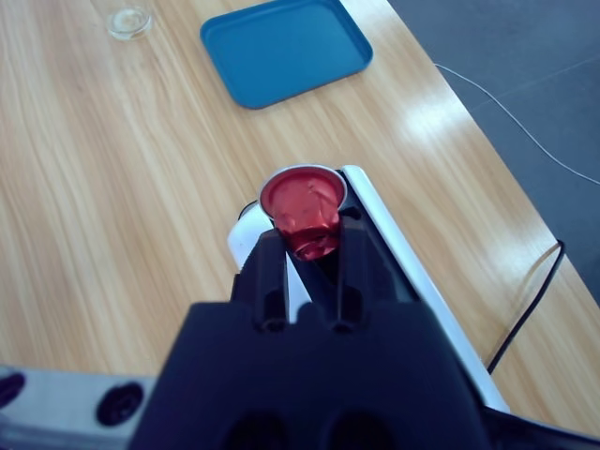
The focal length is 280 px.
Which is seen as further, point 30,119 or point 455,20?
point 455,20

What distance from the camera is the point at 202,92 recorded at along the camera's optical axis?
39.9 cm

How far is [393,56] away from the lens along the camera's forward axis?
45.3 centimetres

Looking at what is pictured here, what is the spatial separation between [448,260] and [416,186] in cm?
11.3

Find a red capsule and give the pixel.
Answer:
(305, 214)

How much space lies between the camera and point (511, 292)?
0.379 meters

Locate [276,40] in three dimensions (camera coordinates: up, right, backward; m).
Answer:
(0.308, -0.050, -0.433)

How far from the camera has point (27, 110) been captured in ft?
1.193

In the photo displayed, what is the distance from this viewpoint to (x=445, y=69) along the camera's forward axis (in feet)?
4.853

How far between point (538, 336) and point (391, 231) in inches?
14.47

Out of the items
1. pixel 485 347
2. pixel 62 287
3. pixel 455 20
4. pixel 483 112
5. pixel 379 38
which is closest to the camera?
pixel 62 287

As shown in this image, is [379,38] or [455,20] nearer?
[379,38]

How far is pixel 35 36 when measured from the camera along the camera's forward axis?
0.392 metres

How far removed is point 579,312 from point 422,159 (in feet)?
1.019

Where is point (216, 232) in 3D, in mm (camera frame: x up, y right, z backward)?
(7, -117, -353)

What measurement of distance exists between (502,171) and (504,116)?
4.496 ft

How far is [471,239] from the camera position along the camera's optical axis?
39.1 centimetres

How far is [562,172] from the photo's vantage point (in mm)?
1410
